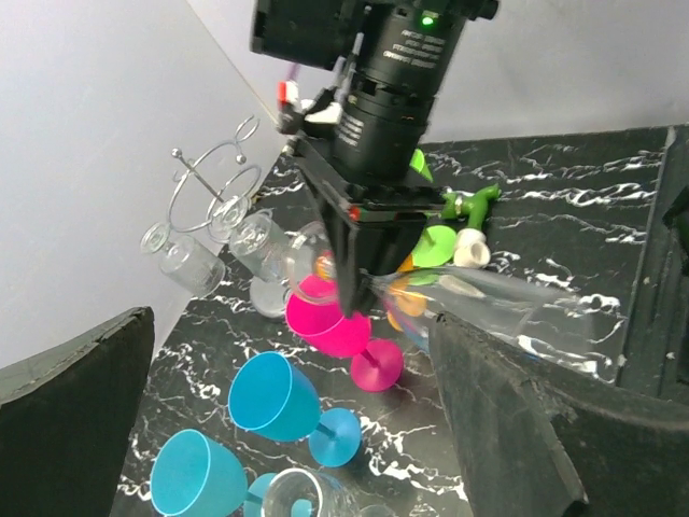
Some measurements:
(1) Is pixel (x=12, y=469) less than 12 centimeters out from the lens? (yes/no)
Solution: Yes
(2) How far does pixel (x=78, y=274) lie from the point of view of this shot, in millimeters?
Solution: 732 millimeters
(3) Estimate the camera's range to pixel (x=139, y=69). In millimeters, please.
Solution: 783 millimeters
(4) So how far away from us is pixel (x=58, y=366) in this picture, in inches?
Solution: 3.5 inches
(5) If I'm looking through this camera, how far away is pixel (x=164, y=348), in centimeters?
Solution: 84.8 centimeters
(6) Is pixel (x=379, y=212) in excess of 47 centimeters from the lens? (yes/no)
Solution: No
